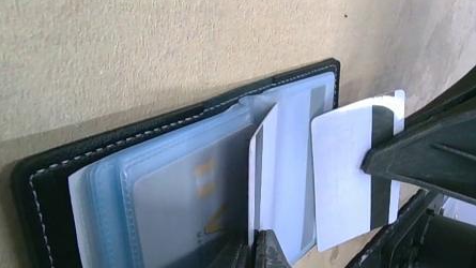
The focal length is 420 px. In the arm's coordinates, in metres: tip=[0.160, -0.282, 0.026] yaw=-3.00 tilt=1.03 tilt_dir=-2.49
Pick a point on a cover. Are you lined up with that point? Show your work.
Cover: at (43, 220)
Going straight down, the gripper lands at: (227, 228)
Gap right in the image ≈ -0.063 m
Gap up in the image ≈ 0.033 m
Image right, in the arm's axes = (cos(yaw), sin(yaw)) = (cos(-3.00), sin(-3.00)) = (-0.990, -0.141)
Image up, in the arm's axes = (-sin(yaw), cos(yaw)) = (0.141, -0.990)
Move = gap right · image right + gap up · image up = -0.063 · (-0.990, -0.141) + 0.033 · (0.141, -0.990) = (0.067, -0.024) m
Target = tip + move = (0.160, -0.282) + (0.067, -0.024) = (0.227, -0.306) m
Distance to move = √(0.067² + (-0.024)²) = 0.071 m
Lined up (within 0.02 m)? 0.071 ≥ 0.02, so no
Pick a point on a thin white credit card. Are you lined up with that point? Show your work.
Thin white credit card: at (340, 176)
Going straight down, the gripper lands at: (227, 228)
Gap right in the image ≈ 0.080 m
Gap up in the image ≈ -0.005 m (measured in the arm's xy plane; from this camera angle, the point appears above the landing spot)
Image right, in the arm's axes = (cos(yaw), sin(yaw)) = (cos(-3.00), sin(-3.00)) = (-0.990, -0.141)
Image up, in the arm's axes = (-sin(yaw), cos(yaw)) = (0.141, -0.990)
Move = gap right · image right + gap up · image up = 0.080 · (-0.990, -0.141) + (-0.005) · (0.141, -0.990) = (-0.080, -0.006) m
Target = tip + move = (0.160, -0.282) + (-0.080, -0.006) = (0.080, -0.288) m
Distance to move = √((-0.080)² + (-0.006)²) = 0.080 m
Lined up (within 0.02 m)? 0.080 ≥ 0.02, so no
